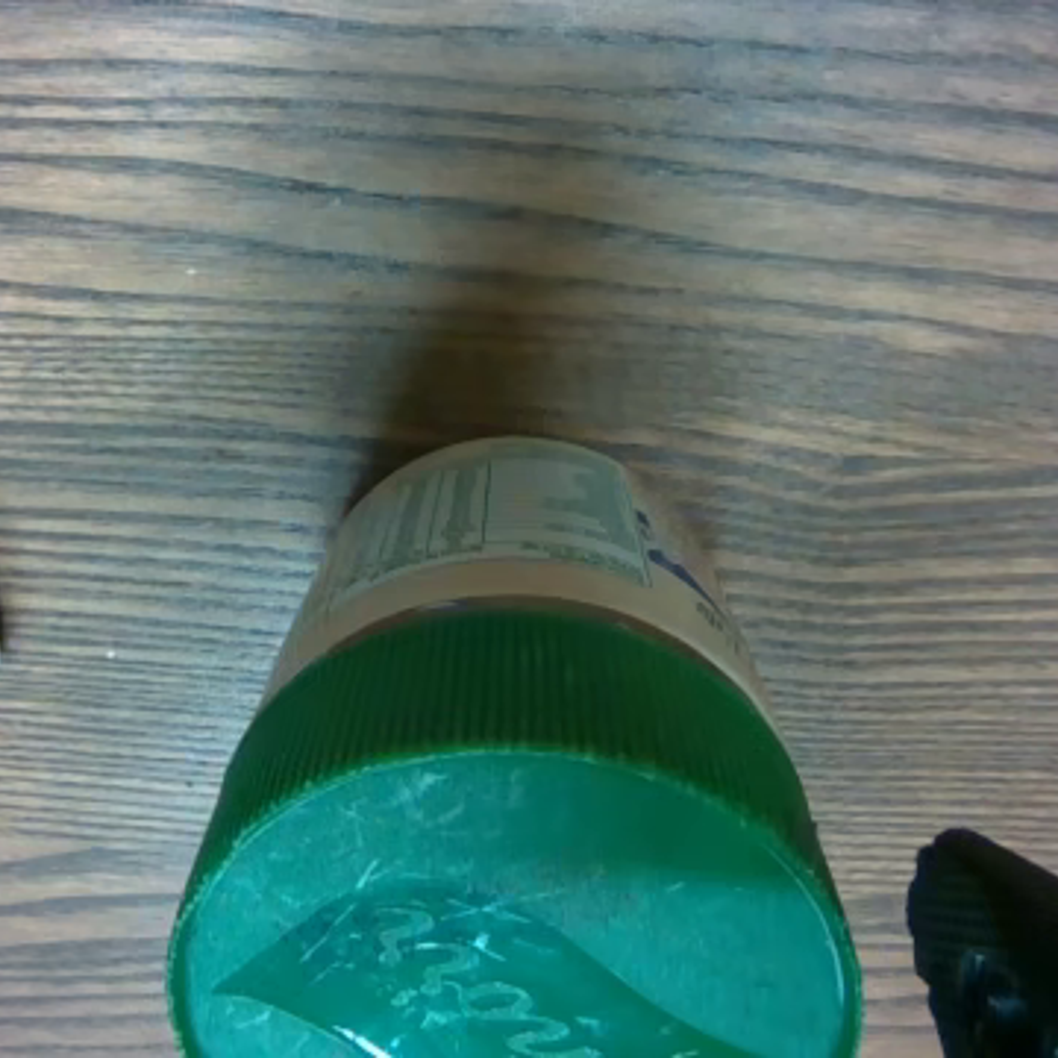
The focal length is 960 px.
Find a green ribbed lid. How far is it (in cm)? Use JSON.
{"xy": [509, 871], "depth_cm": 7.9}
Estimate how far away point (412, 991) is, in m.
0.08
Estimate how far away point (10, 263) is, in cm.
14.7
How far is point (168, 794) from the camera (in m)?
0.19
